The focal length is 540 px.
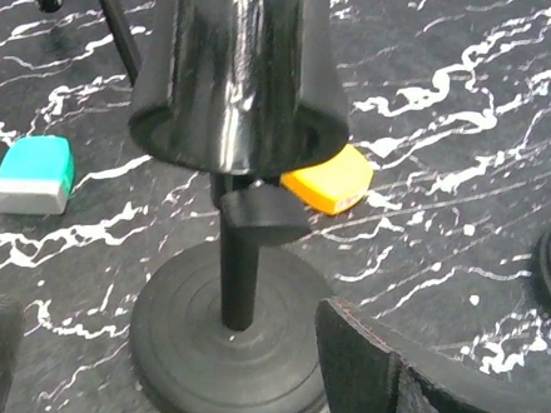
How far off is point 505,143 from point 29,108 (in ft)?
1.105

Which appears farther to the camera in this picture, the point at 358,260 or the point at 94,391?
the point at 358,260

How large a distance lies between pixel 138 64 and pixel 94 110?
68 millimetres

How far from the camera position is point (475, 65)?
1.462 ft

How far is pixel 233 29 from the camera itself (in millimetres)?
114

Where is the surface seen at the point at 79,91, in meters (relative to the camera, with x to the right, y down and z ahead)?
(-0.150, -0.088, 0.404)

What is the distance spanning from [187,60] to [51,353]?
0.219 m

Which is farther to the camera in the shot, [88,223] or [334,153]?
[88,223]

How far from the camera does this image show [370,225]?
0.339 meters

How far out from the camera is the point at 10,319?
0.131 m

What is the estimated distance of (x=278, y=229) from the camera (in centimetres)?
15.1

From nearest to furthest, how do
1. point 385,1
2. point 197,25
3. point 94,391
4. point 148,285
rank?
point 197,25 < point 94,391 < point 148,285 < point 385,1

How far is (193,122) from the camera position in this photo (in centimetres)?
10.9

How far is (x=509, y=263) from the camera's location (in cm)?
32.9

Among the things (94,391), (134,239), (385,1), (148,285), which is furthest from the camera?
(385,1)

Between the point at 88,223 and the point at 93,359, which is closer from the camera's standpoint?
the point at 93,359

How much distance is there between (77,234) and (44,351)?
0.254ft

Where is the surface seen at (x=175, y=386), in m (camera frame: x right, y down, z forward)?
(-0.048, 0.086, 0.252)

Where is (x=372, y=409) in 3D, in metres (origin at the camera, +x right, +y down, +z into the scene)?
(0.018, 0.039, 0.106)

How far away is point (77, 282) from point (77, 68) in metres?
0.202

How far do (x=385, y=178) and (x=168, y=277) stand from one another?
0.520ft

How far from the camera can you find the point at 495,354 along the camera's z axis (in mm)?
291

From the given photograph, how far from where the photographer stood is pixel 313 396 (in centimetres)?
26.0
